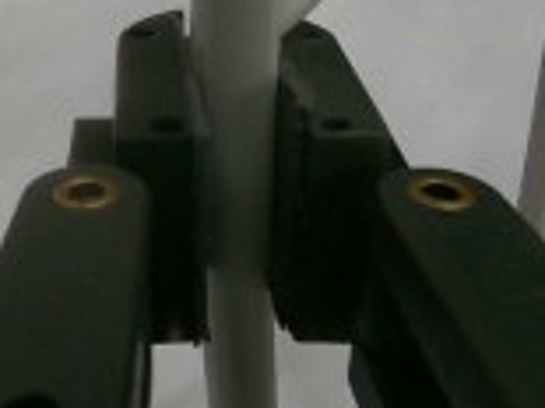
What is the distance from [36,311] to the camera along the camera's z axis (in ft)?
0.203

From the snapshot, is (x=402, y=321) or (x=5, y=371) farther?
(x=402, y=321)

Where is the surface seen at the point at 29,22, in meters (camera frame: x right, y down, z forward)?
(-0.077, -0.058, 0.233)

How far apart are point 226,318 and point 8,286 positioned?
4.4 cm

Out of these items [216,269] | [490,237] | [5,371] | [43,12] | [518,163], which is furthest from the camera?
[518,163]

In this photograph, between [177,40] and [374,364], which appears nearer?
[374,364]

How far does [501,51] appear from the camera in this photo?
0.343 meters

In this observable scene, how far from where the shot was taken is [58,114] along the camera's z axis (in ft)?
0.728

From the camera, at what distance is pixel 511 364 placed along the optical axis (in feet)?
0.202

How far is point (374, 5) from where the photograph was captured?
319mm

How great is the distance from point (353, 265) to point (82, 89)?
0.159 m

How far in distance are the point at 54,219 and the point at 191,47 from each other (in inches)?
1.37

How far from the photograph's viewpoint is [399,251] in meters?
0.077

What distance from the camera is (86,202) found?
0.259 ft

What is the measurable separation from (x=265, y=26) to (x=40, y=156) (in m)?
0.136

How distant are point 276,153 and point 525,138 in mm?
243

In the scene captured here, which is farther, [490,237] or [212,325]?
[212,325]

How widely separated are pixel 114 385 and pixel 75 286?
13 millimetres

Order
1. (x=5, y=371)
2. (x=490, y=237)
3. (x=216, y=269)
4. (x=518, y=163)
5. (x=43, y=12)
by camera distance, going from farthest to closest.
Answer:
(x=518, y=163) → (x=43, y=12) → (x=216, y=269) → (x=490, y=237) → (x=5, y=371)

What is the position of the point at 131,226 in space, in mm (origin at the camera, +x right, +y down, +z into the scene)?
(-14, 2, 74)

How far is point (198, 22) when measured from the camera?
3.72 inches

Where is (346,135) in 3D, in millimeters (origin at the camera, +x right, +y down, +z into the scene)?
(8, -8, 88)

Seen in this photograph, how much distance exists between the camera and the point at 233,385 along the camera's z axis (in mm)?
107
